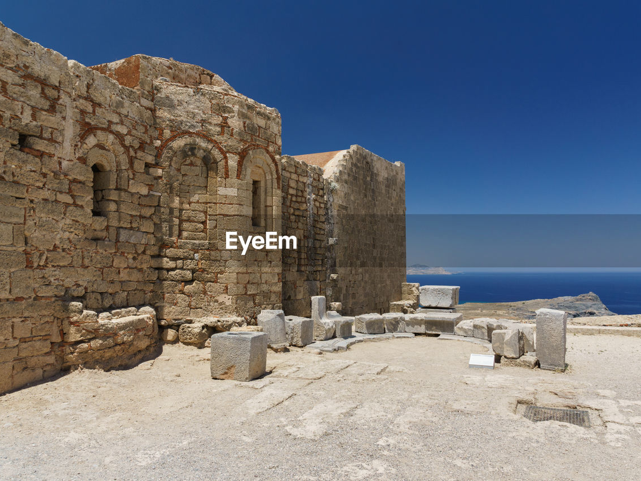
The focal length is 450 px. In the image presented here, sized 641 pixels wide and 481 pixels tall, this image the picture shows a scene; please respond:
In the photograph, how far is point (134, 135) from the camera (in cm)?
748

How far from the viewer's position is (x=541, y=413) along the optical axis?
16.9 ft

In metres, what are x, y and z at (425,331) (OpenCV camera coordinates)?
(2.61, 2.26, 11.20)

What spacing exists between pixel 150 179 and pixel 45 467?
5026 millimetres

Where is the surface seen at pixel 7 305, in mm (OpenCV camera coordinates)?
(-3698, 764, 5290)

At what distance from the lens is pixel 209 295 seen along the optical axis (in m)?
8.28

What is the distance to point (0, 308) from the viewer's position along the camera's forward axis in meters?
5.22

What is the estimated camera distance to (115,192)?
7052 mm

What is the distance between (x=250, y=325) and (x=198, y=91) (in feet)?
14.7

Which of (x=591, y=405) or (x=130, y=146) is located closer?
(x=591, y=405)

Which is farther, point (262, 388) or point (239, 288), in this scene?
point (239, 288)

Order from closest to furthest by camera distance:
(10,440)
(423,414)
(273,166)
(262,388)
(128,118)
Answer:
(10,440)
(423,414)
(262,388)
(128,118)
(273,166)

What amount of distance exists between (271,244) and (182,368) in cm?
315

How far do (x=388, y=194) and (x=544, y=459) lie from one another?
48.2 ft

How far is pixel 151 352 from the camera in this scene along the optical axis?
7.45m

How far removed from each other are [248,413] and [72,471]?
187 centimetres

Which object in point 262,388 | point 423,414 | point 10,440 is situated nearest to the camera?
point 10,440

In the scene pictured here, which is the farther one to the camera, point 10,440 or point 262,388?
point 262,388

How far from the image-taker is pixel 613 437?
4355 mm

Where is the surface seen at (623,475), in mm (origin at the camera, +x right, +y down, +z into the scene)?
(2378, 1847, 3563)

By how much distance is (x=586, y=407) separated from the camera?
5299mm

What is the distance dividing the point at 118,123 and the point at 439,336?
8311 millimetres

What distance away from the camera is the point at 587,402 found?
5453 millimetres
